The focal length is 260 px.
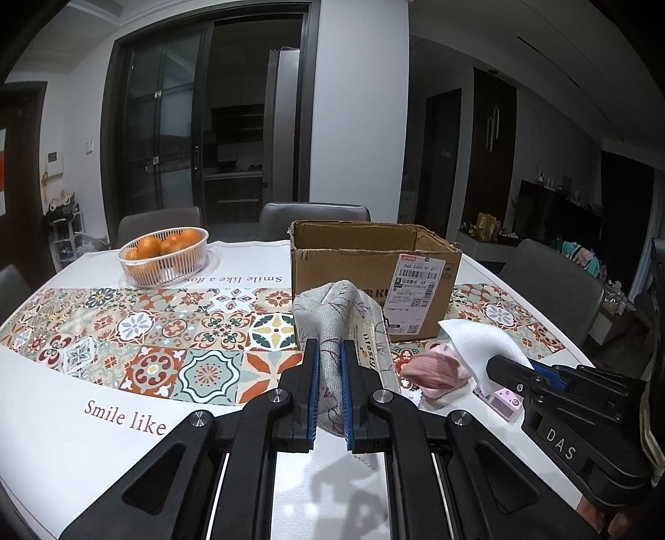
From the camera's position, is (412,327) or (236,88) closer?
(412,327)

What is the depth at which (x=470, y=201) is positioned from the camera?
2.381 metres

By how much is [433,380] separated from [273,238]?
2.219ft

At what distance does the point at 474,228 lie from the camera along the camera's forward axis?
2332mm

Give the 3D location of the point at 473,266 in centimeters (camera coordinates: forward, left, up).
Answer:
(69.1, -43.8, 4.8)

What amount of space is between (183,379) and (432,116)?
3.856m

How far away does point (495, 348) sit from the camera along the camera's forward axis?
0.481 ft

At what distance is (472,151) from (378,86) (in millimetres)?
1511

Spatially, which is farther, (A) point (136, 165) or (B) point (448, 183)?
(B) point (448, 183)

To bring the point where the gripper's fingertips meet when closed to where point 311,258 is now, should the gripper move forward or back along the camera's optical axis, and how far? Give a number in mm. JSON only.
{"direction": "forward", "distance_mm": 168}

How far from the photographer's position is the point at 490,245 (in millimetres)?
2192

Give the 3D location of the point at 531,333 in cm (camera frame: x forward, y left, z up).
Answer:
(40.0, -41.7, -10.5)

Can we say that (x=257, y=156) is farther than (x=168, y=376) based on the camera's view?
Yes

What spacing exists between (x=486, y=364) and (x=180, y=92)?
6.557ft

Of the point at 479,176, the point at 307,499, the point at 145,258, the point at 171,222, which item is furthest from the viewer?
the point at 479,176

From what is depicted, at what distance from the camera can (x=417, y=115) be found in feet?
9.852

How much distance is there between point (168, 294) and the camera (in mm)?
472

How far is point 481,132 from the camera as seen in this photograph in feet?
6.607

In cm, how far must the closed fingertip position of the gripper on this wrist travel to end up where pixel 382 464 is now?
17.9

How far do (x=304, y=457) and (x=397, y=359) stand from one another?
19.6cm

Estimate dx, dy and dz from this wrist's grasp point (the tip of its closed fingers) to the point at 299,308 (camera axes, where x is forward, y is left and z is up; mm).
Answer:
(9, 16, 21)

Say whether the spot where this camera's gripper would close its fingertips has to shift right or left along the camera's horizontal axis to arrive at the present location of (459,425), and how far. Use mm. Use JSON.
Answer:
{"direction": "right", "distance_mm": 38}

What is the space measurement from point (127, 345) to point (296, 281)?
0.315m

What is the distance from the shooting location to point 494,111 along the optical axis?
1.844m

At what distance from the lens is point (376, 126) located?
1337 mm

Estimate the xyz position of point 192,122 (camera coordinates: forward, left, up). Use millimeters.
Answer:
(1244, 889, 1042)

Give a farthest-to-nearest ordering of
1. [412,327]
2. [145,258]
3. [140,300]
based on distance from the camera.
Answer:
1. [145,258]
2. [140,300]
3. [412,327]
